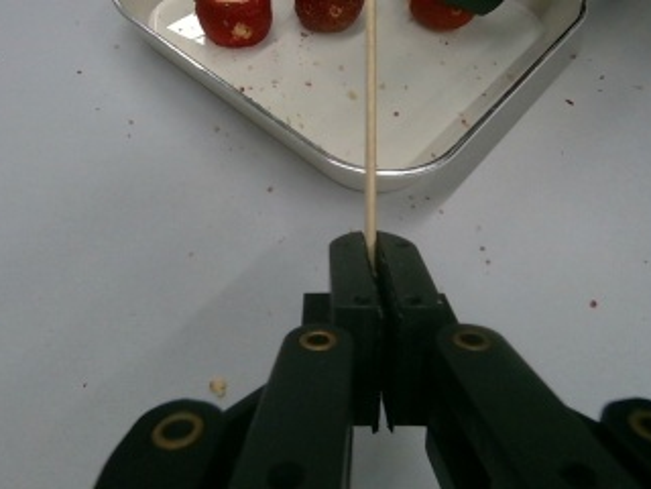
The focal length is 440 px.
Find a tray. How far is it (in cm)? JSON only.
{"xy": [462, 78], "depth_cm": 17.5}
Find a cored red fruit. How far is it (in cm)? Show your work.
Pixel: (234, 21)
Edges: (200, 23), (271, 23)
Size in pixels = 271 - 200 = 71 px
Actual size ≈ 2.7 cm
Depth = focal length * actual size / size in pixels = 440 * 2.7 / 71 = 16.7 cm
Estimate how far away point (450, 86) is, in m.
0.17
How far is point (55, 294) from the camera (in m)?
0.13
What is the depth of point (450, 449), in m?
0.07
